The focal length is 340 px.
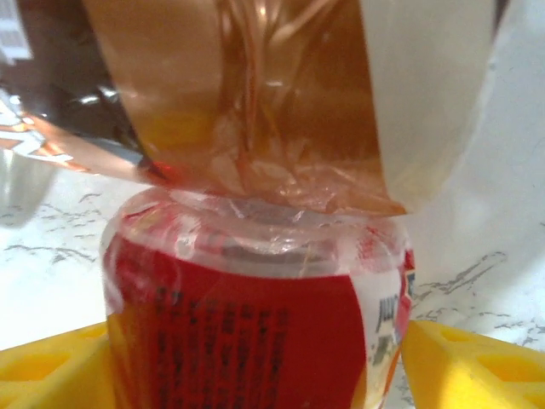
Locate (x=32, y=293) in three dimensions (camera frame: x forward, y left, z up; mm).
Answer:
(116, 84, -30)

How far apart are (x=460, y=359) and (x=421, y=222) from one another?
44mm

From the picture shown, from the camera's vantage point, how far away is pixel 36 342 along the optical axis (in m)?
0.074

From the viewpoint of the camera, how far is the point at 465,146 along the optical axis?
3.73 inches

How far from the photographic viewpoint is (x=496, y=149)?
3.76 inches

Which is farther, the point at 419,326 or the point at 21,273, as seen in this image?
the point at 21,273

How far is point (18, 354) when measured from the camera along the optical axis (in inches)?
2.73

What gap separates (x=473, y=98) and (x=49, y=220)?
134mm

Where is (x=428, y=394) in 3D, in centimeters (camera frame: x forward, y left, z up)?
(7.8, -3.7, -4.4)

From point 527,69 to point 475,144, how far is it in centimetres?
2.3

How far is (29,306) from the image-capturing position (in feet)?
0.384

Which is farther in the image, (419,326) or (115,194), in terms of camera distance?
(115,194)

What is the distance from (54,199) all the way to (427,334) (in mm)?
116

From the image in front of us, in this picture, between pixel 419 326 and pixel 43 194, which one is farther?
pixel 43 194

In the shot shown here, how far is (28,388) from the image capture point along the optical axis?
58mm

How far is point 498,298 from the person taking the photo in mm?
106

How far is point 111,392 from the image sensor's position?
0.241ft

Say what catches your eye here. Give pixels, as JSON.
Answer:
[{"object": "red-labelled bottle", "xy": [256, 315]}, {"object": "crumpled orange-brown label", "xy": [256, 102]}]
